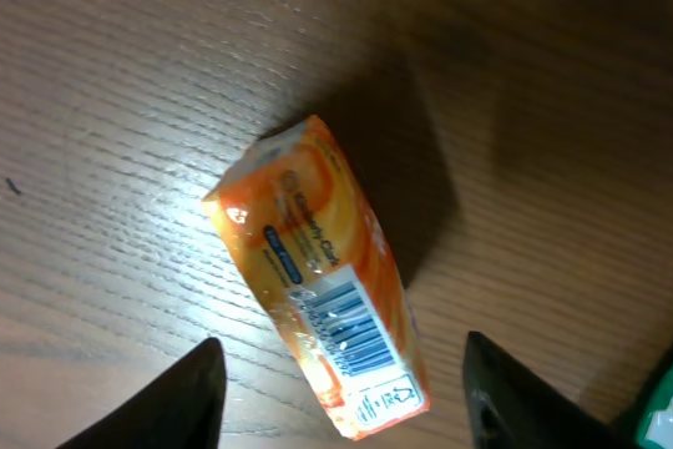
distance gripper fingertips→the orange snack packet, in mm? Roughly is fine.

43 millimeters

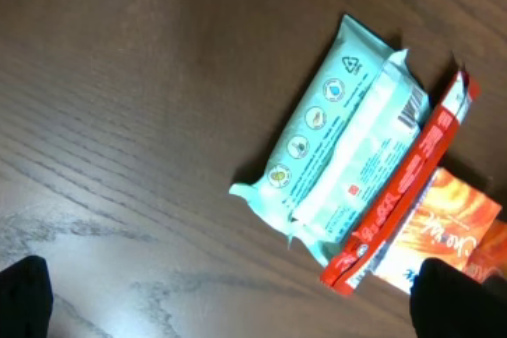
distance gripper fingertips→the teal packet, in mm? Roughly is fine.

175 millimeters

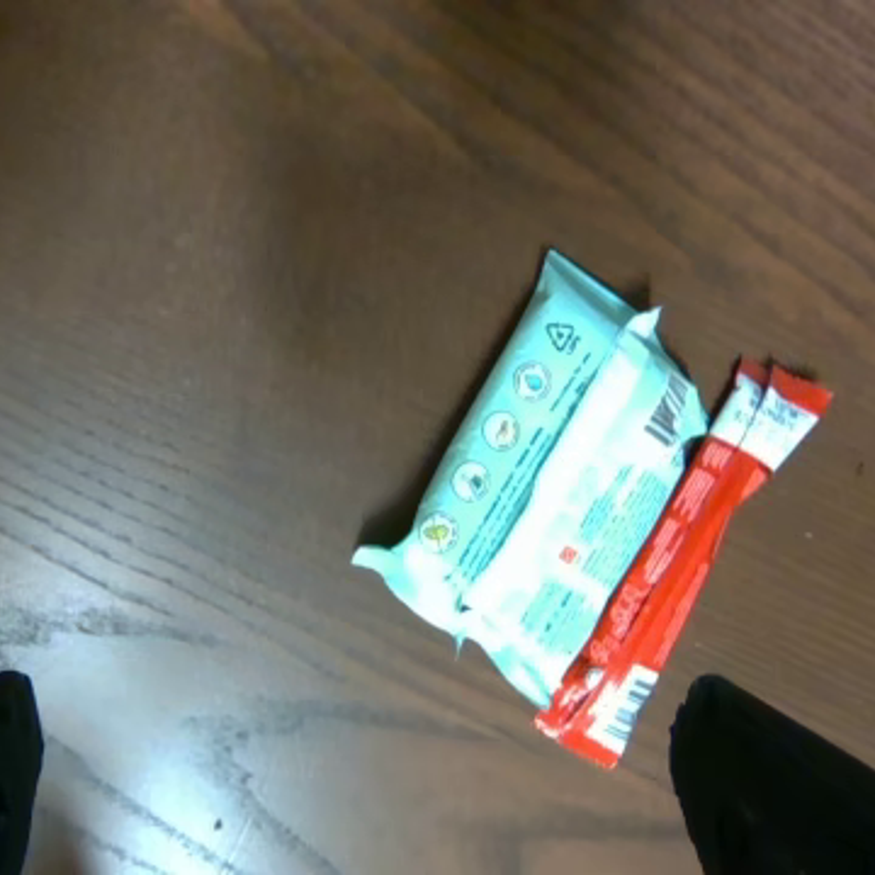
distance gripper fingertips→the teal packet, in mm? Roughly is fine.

175 millimeters

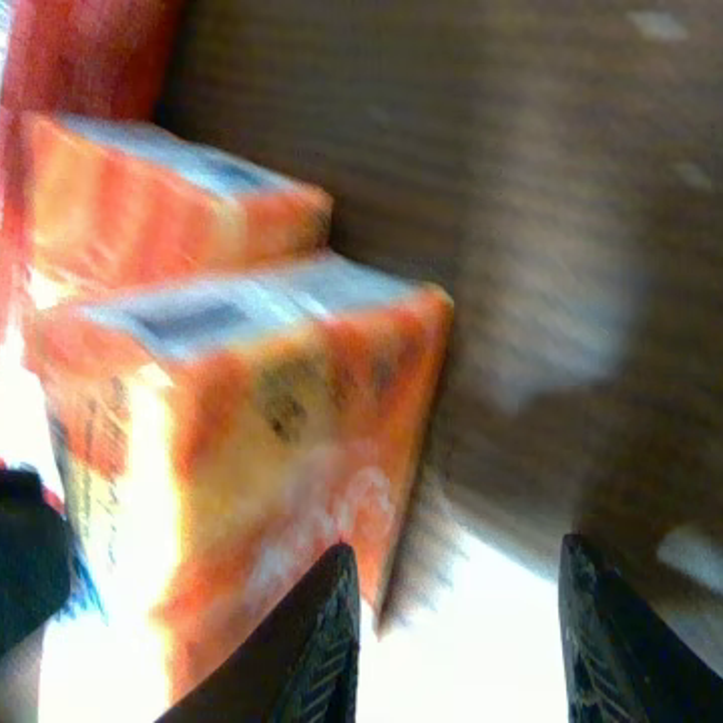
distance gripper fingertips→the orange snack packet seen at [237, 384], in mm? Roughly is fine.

48 millimeters

